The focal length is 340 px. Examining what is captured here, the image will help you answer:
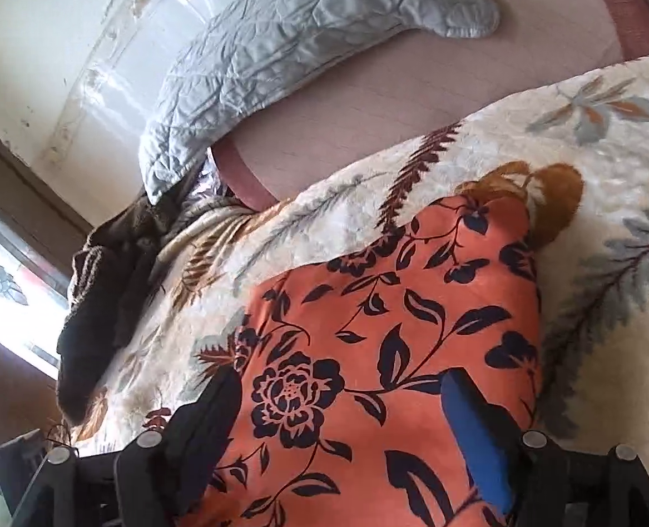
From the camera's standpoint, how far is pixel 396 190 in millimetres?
416

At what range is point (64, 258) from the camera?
3.296 ft

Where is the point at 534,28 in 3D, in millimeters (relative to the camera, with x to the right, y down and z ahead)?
(249, -290, 282)

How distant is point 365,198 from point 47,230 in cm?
120.4

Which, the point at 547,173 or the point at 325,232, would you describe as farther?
the point at 325,232

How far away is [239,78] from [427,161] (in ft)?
0.864

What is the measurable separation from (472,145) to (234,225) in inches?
17.13

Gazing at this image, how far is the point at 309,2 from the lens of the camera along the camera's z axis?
1.037 feet

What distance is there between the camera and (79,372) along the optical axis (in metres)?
0.562

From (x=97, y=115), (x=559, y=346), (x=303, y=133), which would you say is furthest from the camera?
(x=97, y=115)

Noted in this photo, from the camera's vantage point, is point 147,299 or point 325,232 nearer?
point 325,232

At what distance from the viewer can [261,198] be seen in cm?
58.7

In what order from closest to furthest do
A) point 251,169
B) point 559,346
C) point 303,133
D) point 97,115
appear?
point 559,346
point 303,133
point 251,169
point 97,115

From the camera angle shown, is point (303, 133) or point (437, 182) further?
point (303, 133)

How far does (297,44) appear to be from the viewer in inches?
13.07

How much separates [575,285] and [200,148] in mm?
493

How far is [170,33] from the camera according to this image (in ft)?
1.968

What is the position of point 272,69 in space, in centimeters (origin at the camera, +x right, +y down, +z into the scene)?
(-6.3, -23.0, 35.5)

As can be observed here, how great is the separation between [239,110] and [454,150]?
280 mm

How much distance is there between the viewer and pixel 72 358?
1.815ft

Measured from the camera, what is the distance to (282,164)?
522mm

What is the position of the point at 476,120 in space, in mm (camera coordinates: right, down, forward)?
(198, -191, 391)

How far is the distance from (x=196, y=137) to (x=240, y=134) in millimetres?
76
